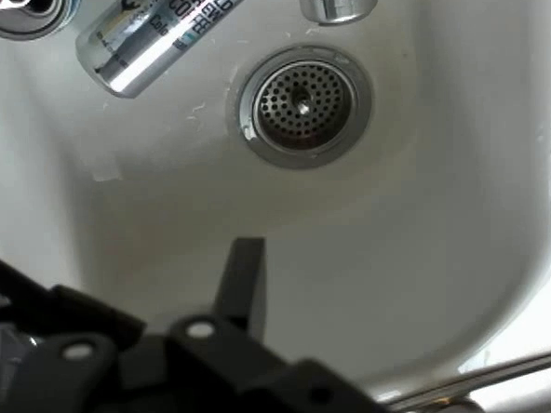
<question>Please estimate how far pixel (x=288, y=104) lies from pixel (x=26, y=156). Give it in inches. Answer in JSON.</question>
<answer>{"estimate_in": 8.3}</answer>
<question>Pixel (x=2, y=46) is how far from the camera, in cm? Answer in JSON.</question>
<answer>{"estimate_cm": 47.5}</answer>
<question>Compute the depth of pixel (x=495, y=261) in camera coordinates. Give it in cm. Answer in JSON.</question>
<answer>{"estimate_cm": 47.5}</answer>
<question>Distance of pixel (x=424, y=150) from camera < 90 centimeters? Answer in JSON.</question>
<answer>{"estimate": true}</answer>
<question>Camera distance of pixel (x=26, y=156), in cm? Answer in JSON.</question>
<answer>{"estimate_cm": 47.8}</answer>
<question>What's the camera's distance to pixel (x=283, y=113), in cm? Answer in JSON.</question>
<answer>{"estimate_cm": 57.6}</answer>
